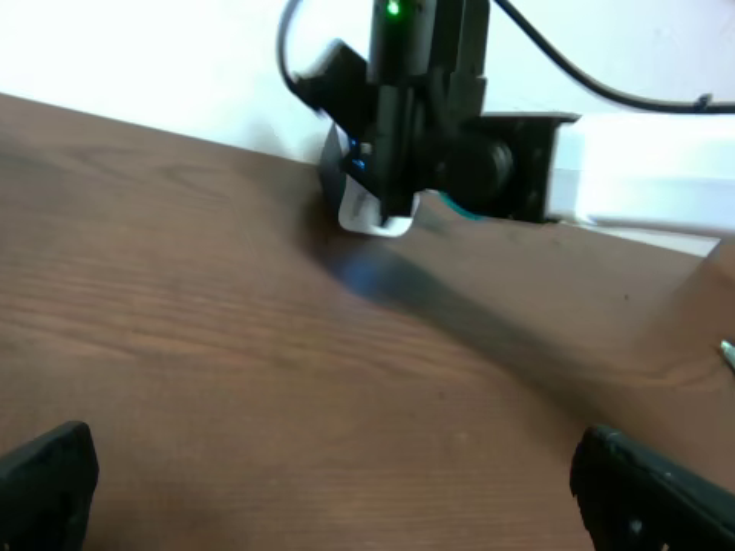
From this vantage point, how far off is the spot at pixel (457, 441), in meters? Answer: 0.342 meters.
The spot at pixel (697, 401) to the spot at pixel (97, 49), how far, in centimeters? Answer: 69.3 centimeters.
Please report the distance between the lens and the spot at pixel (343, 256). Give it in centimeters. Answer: 47.3 centimeters.
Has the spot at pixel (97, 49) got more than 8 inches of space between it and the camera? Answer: Yes.
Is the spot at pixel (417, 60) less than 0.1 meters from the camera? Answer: No.
